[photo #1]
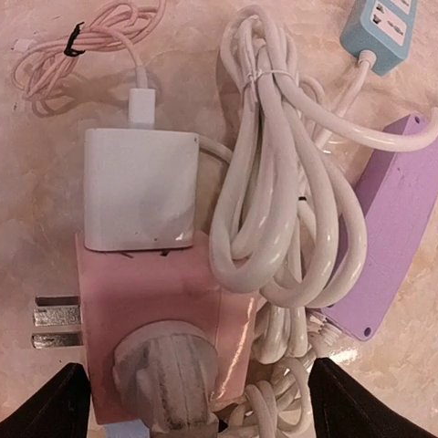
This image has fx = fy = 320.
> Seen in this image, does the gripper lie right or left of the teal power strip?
left
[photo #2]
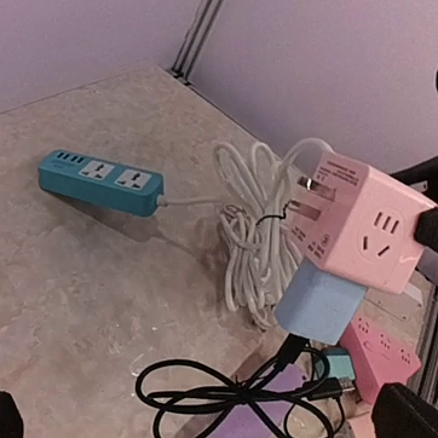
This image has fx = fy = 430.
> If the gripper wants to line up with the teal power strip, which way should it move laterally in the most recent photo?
left
